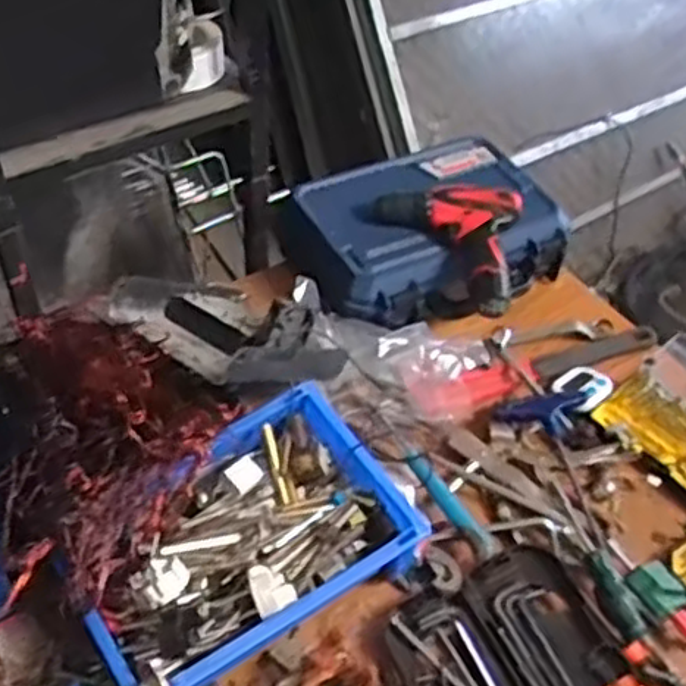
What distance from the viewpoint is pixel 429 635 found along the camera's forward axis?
0.88 m

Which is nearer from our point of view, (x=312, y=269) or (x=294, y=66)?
(x=312, y=269)

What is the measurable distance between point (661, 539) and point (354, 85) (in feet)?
4.31

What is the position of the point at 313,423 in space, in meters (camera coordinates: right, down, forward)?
(-0.032, 0.087, 0.966)

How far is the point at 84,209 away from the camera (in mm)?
1471

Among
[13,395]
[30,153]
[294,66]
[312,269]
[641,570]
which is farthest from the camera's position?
[294,66]

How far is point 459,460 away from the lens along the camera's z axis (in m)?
1.05

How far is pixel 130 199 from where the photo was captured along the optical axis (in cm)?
151.8

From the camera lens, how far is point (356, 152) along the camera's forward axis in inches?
81.85

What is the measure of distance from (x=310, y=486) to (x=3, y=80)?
0.57m

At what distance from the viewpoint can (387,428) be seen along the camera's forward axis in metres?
1.03

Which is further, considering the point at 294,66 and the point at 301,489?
the point at 294,66

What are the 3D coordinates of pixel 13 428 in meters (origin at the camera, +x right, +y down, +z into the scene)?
(-0.299, 0.077, 0.820)

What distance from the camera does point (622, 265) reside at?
2.45m

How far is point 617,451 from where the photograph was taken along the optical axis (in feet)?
3.50

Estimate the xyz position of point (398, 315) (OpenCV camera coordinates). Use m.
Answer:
(0.073, -0.036, 1.147)

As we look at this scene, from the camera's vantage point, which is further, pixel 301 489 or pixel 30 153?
pixel 30 153

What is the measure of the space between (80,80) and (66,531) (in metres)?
0.56

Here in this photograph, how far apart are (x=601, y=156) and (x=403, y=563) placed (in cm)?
174.2

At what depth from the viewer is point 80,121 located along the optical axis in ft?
3.61

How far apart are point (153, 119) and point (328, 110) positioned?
3.223ft

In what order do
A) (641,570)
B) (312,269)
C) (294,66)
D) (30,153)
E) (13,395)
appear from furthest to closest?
1. (294,66)
2. (312,269)
3. (30,153)
4. (641,570)
5. (13,395)

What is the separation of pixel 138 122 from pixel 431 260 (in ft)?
1.40
